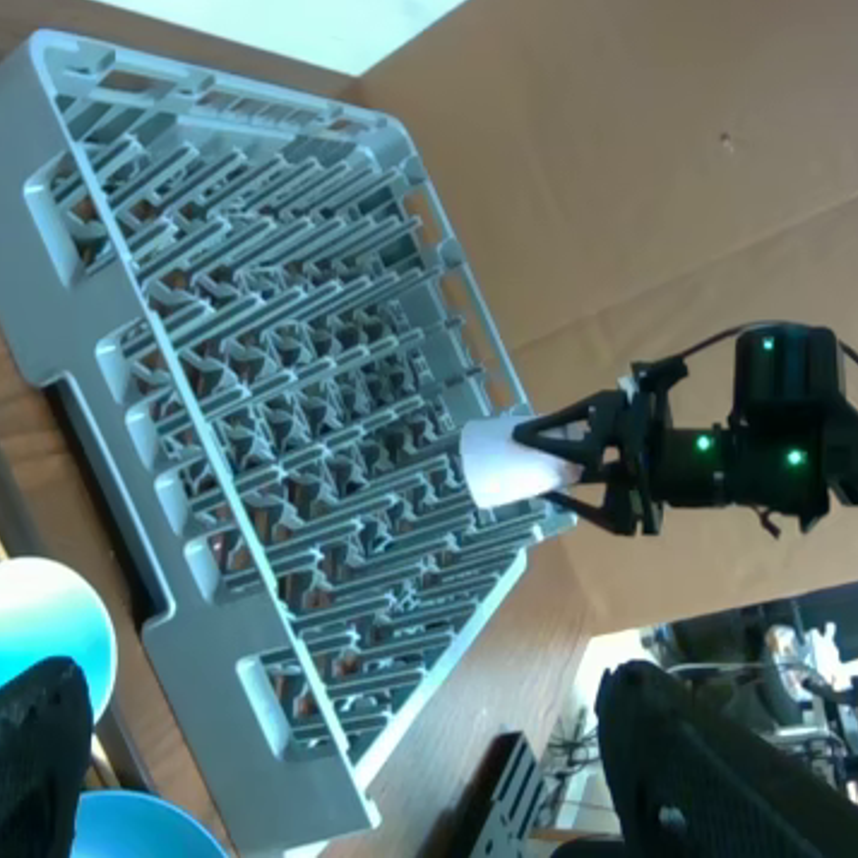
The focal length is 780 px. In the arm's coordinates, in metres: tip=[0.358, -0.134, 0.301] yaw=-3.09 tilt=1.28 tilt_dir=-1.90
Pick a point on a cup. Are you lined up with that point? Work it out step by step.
Cup: pixel (22, 616)
Going straight down, the gripper lands: left of the image
Offset right in the image ≈ 0.083 m
Offset up in the image ≈ 0.101 m
Image right, in the arm's axes = (cos(yaw), sin(yaw)) = (cos(-3.09), sin(-3.09)) = (-0.999, -0.052)
Image up, in the arm's axes = (-sin(yaw), cos(yaw)) = (0.052, -0.999)
Move = offset right × image right + offset up × image up = 0.083 × (-0.999, -0.052) + 0.101 × (0.052, -0.999) = (-0.078, -0.105) m
Target = tip + move = (0.358, -0.134) + (-0.078, -0.105) = (0.280, -0.239) m
Length of the move = √((-0.078)² + (-0.105)²) = 0.131 m
Lined up (within 0.02 m)? 0.131 ≥ 0.02, so no
